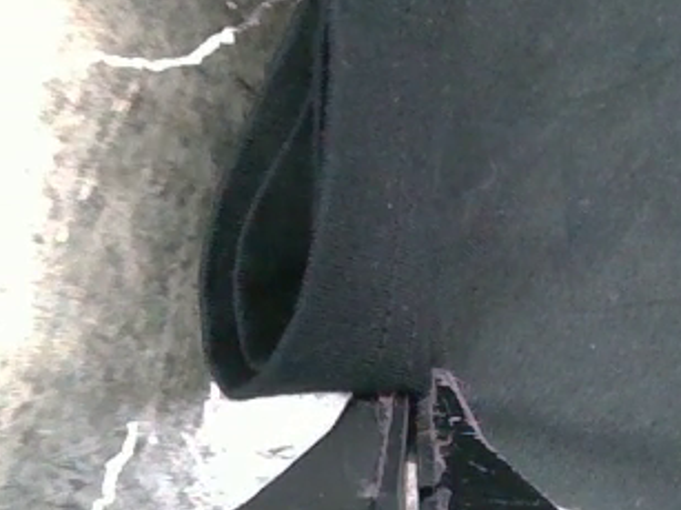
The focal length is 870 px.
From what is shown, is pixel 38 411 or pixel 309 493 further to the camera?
pixel 38 411

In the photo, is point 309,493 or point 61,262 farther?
point 61,262

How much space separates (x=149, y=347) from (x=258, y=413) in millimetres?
23

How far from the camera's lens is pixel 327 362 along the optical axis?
15.3 cm

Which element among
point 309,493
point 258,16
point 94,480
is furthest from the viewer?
point 94,480

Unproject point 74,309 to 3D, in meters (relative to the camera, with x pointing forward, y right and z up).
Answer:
(0.145, -0.043, -0.009)

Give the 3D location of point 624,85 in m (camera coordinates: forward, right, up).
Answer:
(0.143, 0.048, 0.029)

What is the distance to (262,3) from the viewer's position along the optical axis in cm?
13.2

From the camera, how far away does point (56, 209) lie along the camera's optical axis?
5.49 inches

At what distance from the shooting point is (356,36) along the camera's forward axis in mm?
135

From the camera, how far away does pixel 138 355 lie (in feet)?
0.490

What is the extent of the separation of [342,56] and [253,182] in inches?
0.96

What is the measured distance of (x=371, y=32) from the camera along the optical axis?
0.136 metres

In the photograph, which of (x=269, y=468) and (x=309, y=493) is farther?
(x=269, y=468)

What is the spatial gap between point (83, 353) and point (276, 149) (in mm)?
47

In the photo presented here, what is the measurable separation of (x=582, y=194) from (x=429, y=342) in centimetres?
3.8

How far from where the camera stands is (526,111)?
143 millimetres

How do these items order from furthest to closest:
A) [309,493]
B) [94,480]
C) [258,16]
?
[94,480] → [258,16] → [309,493]

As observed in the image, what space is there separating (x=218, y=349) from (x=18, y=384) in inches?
1.33

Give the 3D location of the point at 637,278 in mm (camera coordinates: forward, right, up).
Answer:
(155, 55, -4)

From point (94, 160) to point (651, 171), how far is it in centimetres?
9.3

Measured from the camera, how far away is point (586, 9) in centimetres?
13.8

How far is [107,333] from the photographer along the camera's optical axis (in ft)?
0.483
